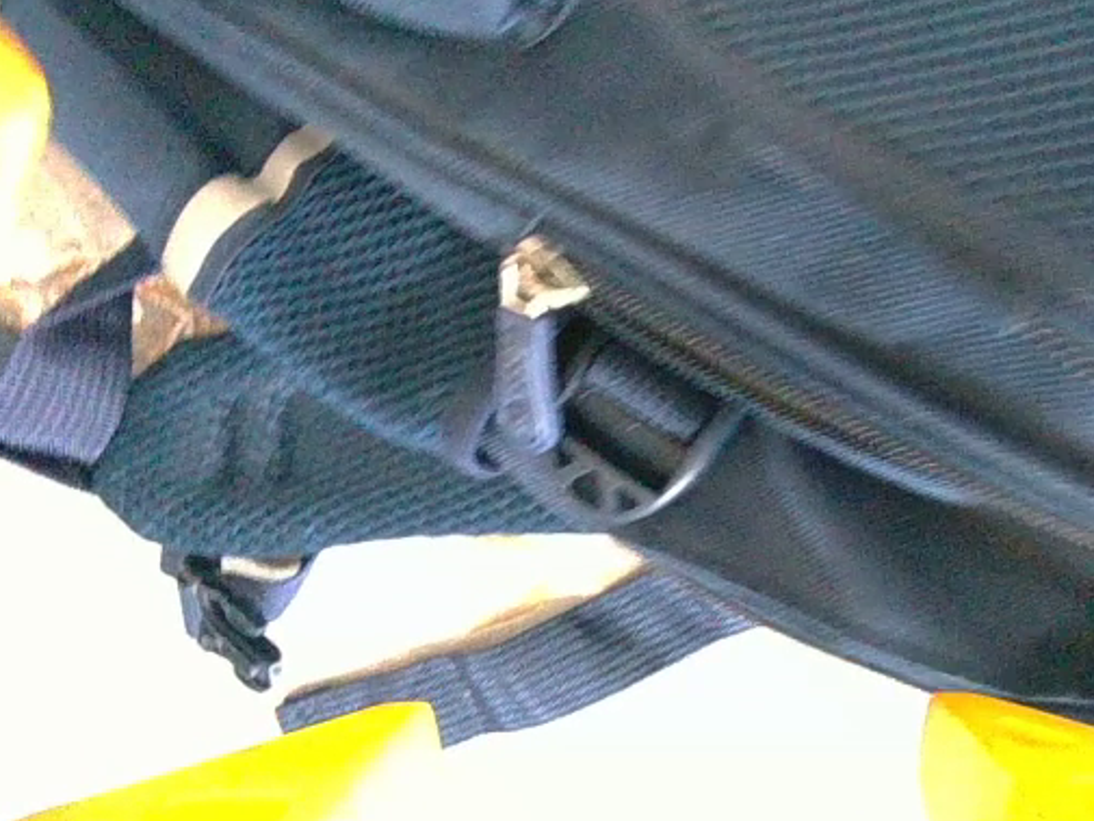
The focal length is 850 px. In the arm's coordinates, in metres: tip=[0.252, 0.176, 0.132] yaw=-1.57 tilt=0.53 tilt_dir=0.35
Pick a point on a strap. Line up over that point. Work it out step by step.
Strap: pixel (55, 408)
Where the gripper would land: (748, 628)
Offset right in the picture ≈ -0.158 m
Offset up in the picture ≈ 0.043 m
Picture right, in the arm's axes = (cos(yaw), sin(yaw)) = (cos(-1.57), sin(-1.57)) = (0.001, -1.000)
Picture up, in the arm's axes = (-sin(yaw), cos(yaw)) = (1.000, 0.001)
Move = offset right * picture right + offset up * picture up = -0.158 * (0.001, -1.000) + 0.043 * (1.000, 0.001) = (0.043, 0.158) m
Target = tip + move = (0.252, 0.176) + (0.043, 0.158) = (0.295, 0.334) m
Distance to move = sqrt(0.043^2 + 0.158^2) = 0.164 m
Already lined up (within 0.02 m)? 0.164 >= 0.02, so no
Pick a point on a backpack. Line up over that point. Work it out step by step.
Backpack: pixel (878, 258)
Where the gripper would land: (748, 628)
Offset right in the picture ≈ 0.023 m
Offset up in the picture ≈ 0.060 m
Picture right, in the arm's axes = (cos(yaw), sin(yaw)) = (cos(-1.57), sin(-1.57)) = (0.001, -1.000)
Picture up, in the arm's axes = (-sin(yaw), cos(yaw)) = (1.000, 0.001)
Move = offset right * picture right + offset up * picture up = 0.023 * (0.001, -1.000) + 0.060 * (1.000, 0.001) = (0.060, -0.023) m
Target = tip + move = (0.252, 0.176) + (0.060, -0.023) = (0.312, 0.153) m
Distance to move = sqrt(0.060^2 + (-0.023)^2) = 0.064 m
Already lined up (within 0.02 m)? 0.064 >= 0.02, so no
